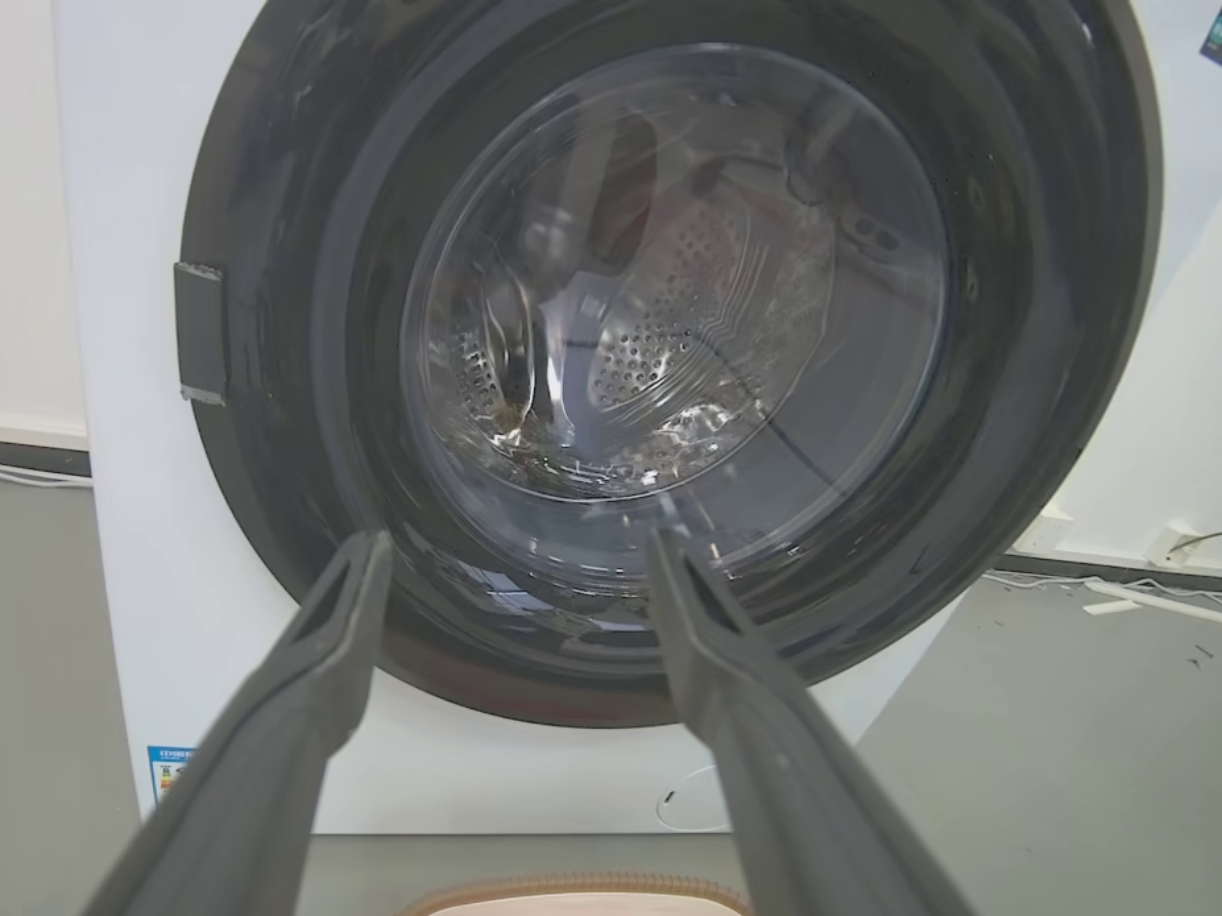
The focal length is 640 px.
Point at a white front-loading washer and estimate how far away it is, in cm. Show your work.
Position in the image: (683, 265)
Edges: (88, 416), (1096, 416)
Size in pixels = 1096 - 88 = 1008 px
Physical size ≈ 53.6 cm
Distance from the camera = focal length · physical size / size in pixels = 640 · 53.6 / 1008 = 34.0 cm
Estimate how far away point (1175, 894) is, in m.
0.627
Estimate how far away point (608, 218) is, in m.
0.325
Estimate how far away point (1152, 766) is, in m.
0.770
